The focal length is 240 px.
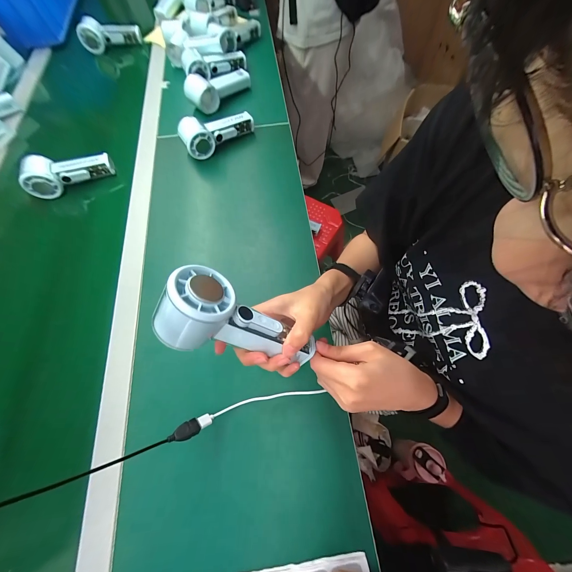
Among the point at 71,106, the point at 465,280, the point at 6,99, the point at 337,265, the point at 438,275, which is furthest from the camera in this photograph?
the point at 71,106

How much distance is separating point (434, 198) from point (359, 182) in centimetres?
136.8

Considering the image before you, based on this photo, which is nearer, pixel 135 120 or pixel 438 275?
pixel 438 275

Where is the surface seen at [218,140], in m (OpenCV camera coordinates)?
(-0.145, -0.310, 0.514)

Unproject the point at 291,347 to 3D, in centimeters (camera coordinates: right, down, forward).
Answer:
(0.5, 5.7, 22.5)

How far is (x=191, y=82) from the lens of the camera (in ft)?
1.77

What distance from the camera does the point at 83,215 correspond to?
1.846 feet

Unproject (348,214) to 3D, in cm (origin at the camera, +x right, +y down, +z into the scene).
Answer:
(35.4, -40.8, 137.3)

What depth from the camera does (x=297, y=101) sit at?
33.58 inches

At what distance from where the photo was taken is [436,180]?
23.8 cm

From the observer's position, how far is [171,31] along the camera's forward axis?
65.0cm

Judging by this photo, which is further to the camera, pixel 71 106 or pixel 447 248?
pixel 71 106

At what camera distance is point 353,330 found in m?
0.49

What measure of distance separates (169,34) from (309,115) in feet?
1.68

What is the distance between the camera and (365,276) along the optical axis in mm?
314

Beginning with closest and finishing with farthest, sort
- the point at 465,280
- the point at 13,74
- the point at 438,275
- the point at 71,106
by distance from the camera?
the point at 465,280, the point at 438,275, the point at 13,74, the point at 71,106

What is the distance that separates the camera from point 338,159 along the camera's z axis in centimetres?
149.8

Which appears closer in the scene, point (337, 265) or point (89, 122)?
point (337, 265)

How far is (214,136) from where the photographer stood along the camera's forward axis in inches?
19.91

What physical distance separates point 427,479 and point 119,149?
1.64 meters

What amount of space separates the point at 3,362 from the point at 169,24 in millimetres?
899

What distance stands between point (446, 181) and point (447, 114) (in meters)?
0.06
